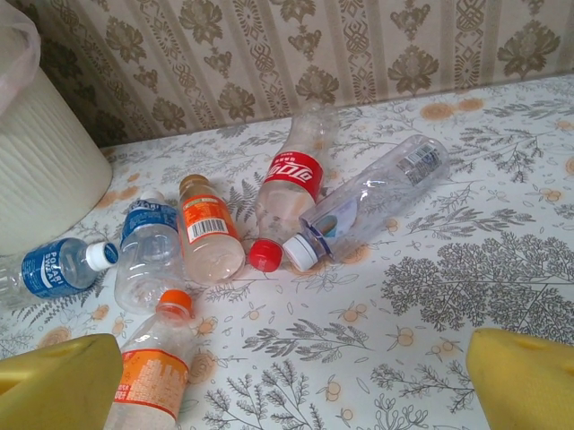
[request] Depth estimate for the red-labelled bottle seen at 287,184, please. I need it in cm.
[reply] 34.9 centimeters
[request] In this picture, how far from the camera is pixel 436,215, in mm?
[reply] 342 millimeters
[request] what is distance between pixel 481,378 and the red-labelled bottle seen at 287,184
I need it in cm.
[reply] 27.5 centimeters
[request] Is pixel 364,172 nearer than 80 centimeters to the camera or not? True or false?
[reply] true
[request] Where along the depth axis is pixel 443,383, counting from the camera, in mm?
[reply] 242 millimeters
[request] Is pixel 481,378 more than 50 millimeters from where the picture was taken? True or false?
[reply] true
